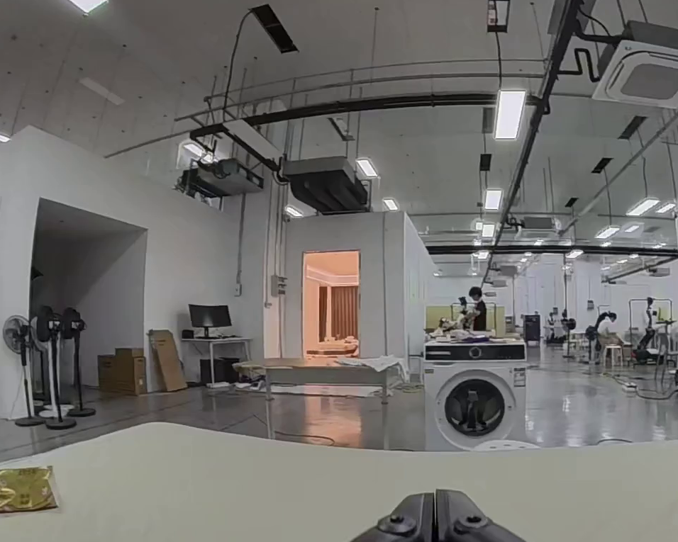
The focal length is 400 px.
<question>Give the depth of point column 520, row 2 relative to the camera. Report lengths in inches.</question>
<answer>174.7 inches</answer>
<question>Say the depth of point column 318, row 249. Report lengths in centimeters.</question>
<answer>770.7 centimeters</answer>
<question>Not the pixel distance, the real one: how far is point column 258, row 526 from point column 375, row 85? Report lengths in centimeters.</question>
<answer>723.5 centimeters</answer>
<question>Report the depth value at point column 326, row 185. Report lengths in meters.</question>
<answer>6.629 meters</answer>
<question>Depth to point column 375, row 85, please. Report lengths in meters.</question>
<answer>6.782 meters</answer>
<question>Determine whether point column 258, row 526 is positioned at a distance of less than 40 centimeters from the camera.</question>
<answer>no</answer>
